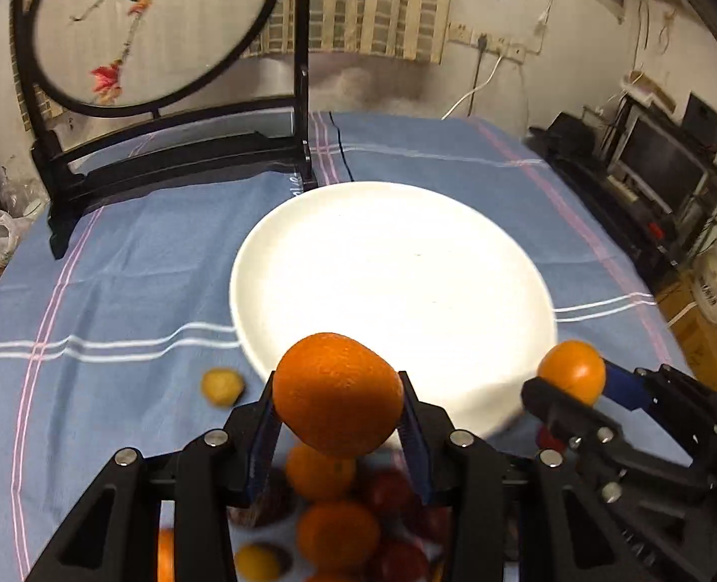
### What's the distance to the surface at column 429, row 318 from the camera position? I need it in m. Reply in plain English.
The surface at column 429, row 318 appears at a camera distance of 0.238 m.

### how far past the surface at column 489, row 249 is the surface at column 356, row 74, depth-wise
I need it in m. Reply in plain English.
The distance from the camera to the surface at column 356, row 74 minus the distance to the surface at column 489, row 249 comes out to 0.557 m.

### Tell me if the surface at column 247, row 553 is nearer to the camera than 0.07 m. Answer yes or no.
No

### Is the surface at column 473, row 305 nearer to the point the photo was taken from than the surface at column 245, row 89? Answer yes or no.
Yes

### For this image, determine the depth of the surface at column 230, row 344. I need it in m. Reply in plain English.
Looking through the camera, the surface at column 230, row 344 is about 0.208 m away.

